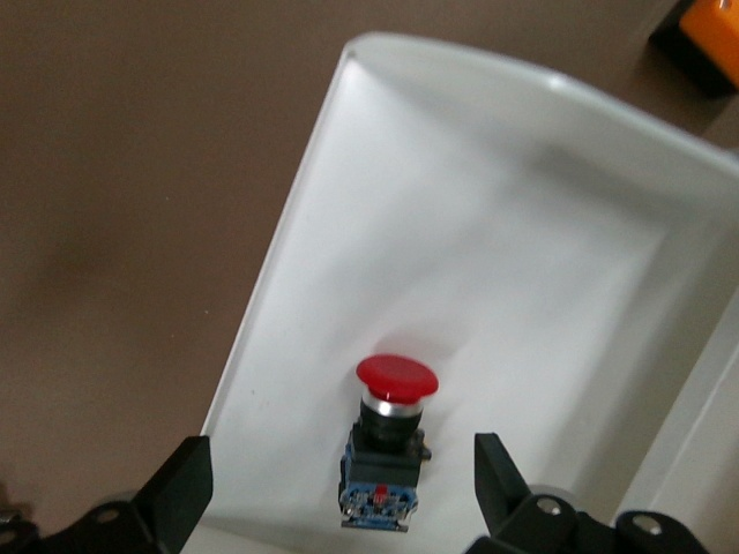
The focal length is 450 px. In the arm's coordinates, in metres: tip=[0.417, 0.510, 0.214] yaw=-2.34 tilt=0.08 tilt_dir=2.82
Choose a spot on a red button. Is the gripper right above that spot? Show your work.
Red button: at (398, 380)
Going straight down, the gripper lands at: (345, 359)
Offset right in the image ~ 0.028 m
Offset up in the image ~ -0.008 m
Image right, in the arm's axes = (cos(yaw), sin(yaw)) = (cos(-2.34), sin(-2.34)) = (-0.696, -0.718)
Image up, in the arm's axes = (-sin(yaw), cos(yaw)) = (0.718, -0.696)
Move = offset right * image right + offset up * image up = 0.028 * (-0.696, -0.718) + (-0.008) * (0.718, -0.696) = (-0.025, -0.015) m
Goal = tip + move = (0.417, 0.510) + (-0.025, -0.015) = (0.392, 0.495) m
Length of the move = sqrt((-0.025)**2 + (-0.015)**2) = 0.029 m
Lined up (within 0.02 m)? 0.029 >= 0.02, so no
